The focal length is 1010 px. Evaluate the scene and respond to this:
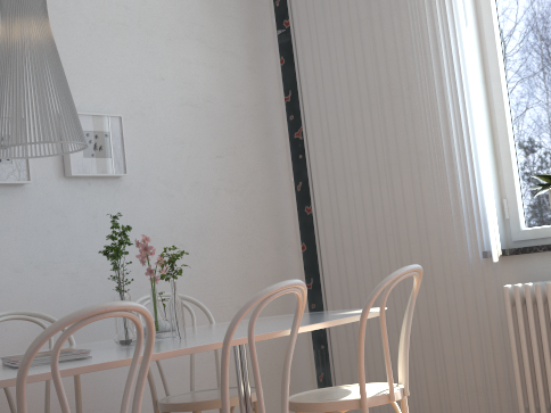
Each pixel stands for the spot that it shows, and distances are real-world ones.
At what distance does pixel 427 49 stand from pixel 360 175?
0.70m

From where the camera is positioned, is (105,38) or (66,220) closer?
(66,220)

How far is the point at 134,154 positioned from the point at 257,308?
1.98 m

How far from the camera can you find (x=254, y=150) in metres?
5.17

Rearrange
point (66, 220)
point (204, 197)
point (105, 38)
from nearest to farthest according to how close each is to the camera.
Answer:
point (66, 220)
point (105, 38)
point (204, 197)

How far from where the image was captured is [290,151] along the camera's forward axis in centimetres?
537

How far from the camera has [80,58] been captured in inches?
172

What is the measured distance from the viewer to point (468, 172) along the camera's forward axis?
4.60 metres

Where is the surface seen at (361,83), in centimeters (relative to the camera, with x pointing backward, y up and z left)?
(-495, 60, -42)

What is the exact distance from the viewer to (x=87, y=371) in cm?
247

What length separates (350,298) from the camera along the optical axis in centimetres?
502

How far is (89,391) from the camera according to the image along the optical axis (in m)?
4.19

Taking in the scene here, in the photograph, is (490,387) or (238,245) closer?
(490,387)

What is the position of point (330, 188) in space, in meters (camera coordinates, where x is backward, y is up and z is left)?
(-5.08, 0.09, -0.28)

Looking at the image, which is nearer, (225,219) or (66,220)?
(66,220)

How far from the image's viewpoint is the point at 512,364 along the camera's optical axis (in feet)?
14.7

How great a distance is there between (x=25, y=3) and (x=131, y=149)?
65.7 inches

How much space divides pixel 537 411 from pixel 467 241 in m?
0.82

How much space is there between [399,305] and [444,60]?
1.18m

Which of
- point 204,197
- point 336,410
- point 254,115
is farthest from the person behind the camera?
point 254,115

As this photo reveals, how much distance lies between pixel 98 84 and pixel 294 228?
4.65 ft

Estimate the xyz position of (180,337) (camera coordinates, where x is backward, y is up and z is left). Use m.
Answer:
(-3.10, -0.40, 0.29)

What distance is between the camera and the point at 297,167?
5.34 meters
